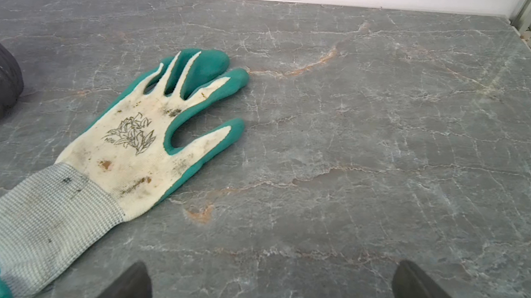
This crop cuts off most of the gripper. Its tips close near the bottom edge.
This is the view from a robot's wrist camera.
Q1. Estimate the straight-line distance from the gripper tips to the glove at (125,145). I need it in mm. Answer in JSON.
A1. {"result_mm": 161}

